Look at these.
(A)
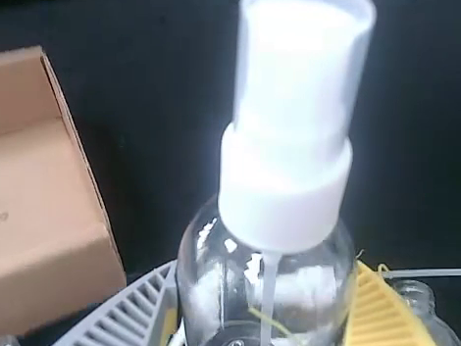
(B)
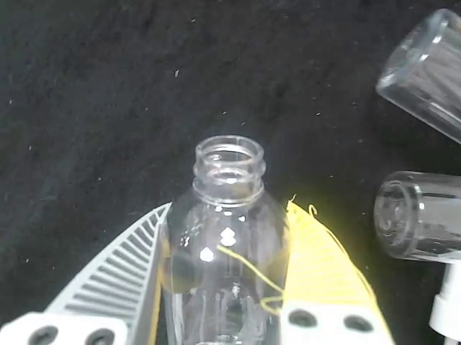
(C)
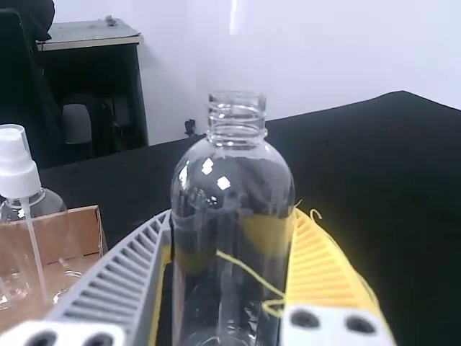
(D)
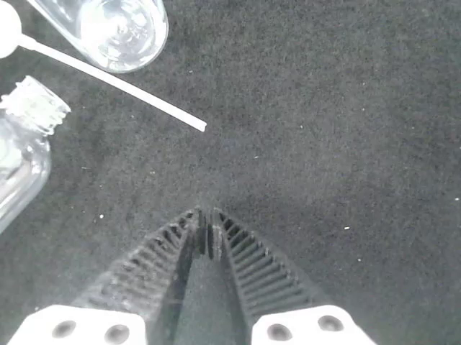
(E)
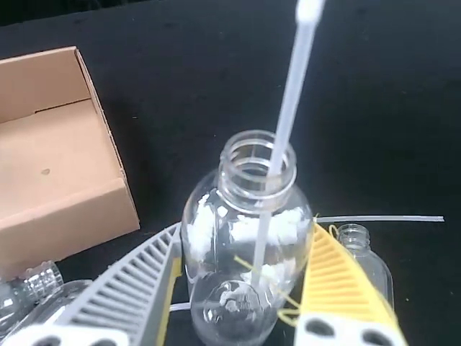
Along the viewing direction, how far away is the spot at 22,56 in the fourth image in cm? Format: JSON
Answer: {"answer_cm": 14.3}
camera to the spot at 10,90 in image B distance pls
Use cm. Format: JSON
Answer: {"answer_cm": 18.4}
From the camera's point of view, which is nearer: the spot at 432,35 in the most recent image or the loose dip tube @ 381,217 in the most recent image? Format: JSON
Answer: {"answer": "loose dip tube @ 381,217 in the most recent image"}
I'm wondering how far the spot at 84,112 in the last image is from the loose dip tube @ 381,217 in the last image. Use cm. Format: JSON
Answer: {"answer_cm": 26.9}
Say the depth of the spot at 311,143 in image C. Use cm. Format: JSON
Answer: {"answer_cm": 54.6}
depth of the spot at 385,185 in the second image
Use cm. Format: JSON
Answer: {"answer_cm": 16.9}
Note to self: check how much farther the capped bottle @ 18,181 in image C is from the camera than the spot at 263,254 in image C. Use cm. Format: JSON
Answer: {"answer_cm": 9.1}
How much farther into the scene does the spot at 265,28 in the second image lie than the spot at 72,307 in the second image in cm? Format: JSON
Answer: {"answer_cm": 9.4}
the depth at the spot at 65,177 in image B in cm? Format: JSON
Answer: {"answer_cm": 18.7}
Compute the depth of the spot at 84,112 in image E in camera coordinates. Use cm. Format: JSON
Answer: {"answer_cm": 30.3}
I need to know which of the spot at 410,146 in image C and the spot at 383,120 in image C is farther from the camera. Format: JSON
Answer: {"answer": "spot at 383,120 in image C"}
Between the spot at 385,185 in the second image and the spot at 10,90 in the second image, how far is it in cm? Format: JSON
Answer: {"answer_cm": 21.0}
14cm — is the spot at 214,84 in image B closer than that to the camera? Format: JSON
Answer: {"answer": false}
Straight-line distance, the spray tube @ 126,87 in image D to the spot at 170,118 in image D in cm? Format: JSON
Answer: {"answer_cm": 2.3}
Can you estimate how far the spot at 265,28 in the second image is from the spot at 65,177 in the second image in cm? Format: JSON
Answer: {"answer_cm": 13.8}
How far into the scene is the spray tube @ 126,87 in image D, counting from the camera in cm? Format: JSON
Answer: {"answer_cm": 14.1}
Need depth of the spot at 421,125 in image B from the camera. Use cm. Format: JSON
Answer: {"answer_cm": 17.2}
